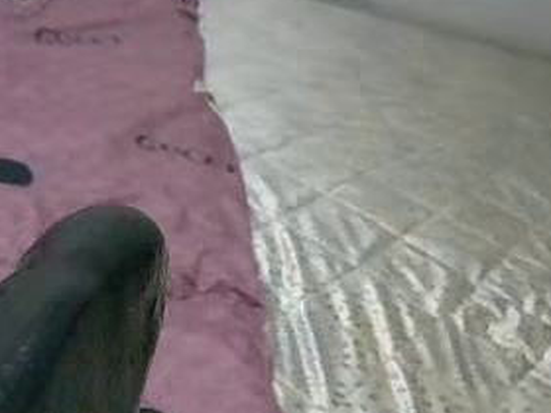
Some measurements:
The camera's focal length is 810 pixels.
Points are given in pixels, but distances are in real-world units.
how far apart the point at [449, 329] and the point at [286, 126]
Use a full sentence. The point at [449, 329] and the point at [286, 126] sit about 36.3 cm from each other.
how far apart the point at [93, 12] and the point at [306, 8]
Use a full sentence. The point at [93, 12] and the point at [306, 8] sit about 47.1 cm from each other.
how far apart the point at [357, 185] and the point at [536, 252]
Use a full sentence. The point at [357, 185] and the point at [536, 252] sit about 21.7 cm from each other.
